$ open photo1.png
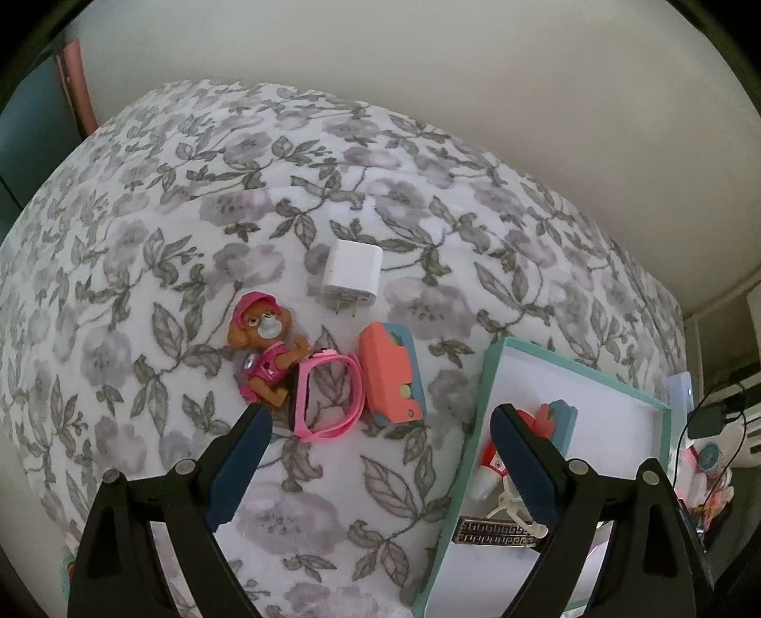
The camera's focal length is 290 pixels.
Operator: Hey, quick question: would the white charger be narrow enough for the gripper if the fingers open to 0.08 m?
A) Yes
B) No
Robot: A
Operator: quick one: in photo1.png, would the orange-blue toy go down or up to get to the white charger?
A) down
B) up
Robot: B
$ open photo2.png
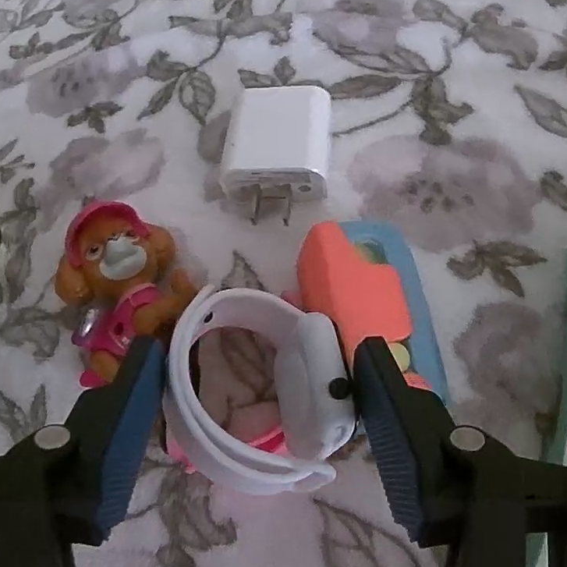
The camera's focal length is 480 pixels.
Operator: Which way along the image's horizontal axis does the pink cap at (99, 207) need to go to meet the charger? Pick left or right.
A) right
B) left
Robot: A
